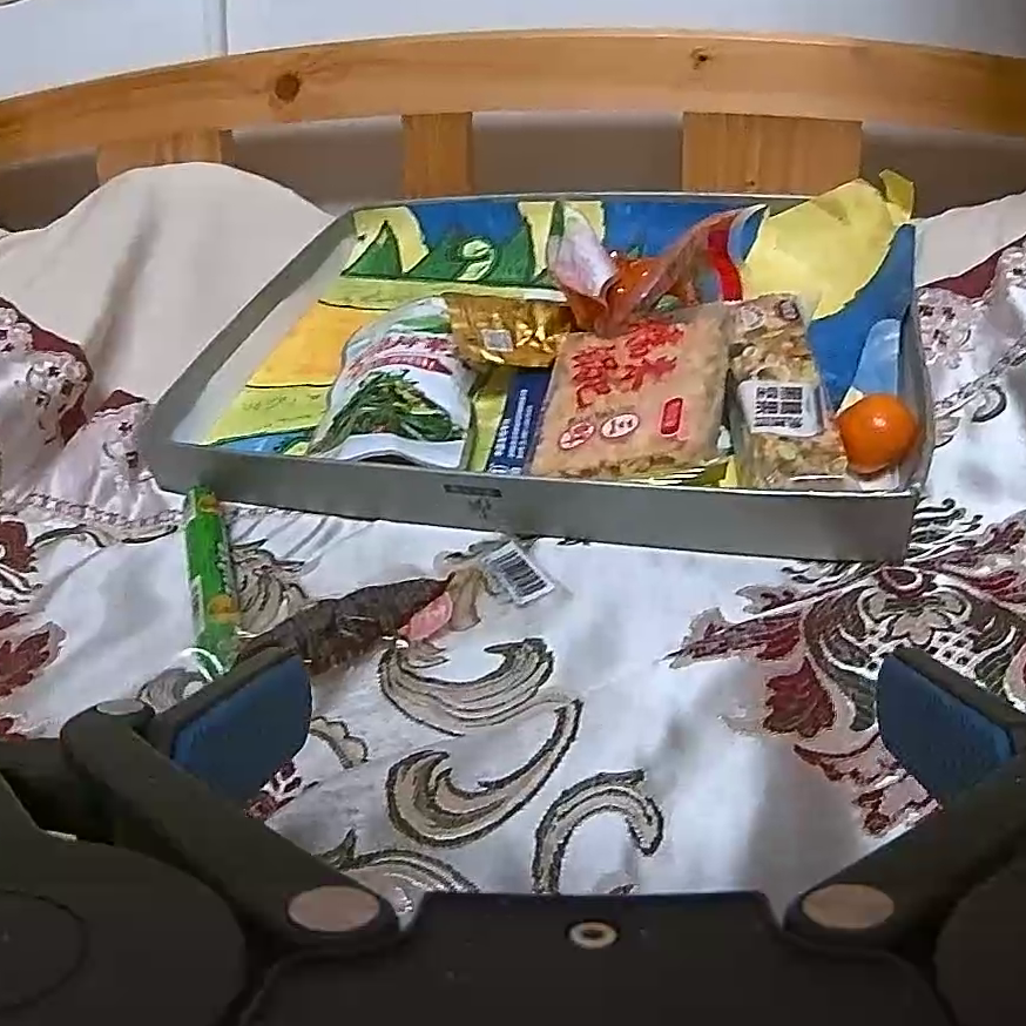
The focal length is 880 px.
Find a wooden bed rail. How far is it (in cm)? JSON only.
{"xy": [585, 73], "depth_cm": 53.1}
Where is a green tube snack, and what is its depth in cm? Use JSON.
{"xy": [210, 574], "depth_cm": 32.4}
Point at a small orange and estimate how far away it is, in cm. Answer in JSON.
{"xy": [877, 432], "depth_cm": 32.4}
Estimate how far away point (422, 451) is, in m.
0.369
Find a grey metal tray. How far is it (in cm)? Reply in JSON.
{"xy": [652, 512], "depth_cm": 32.1}
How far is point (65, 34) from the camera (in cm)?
59.9
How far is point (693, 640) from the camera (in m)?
0.285
